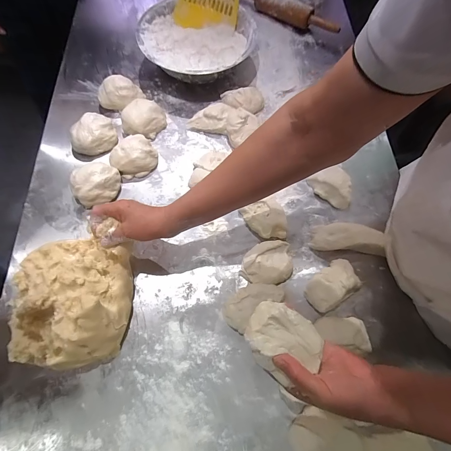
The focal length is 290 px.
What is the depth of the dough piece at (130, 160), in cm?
62.6
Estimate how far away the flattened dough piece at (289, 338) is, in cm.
34.8
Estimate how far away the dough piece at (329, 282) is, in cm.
53.3
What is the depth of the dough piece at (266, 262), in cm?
54.8
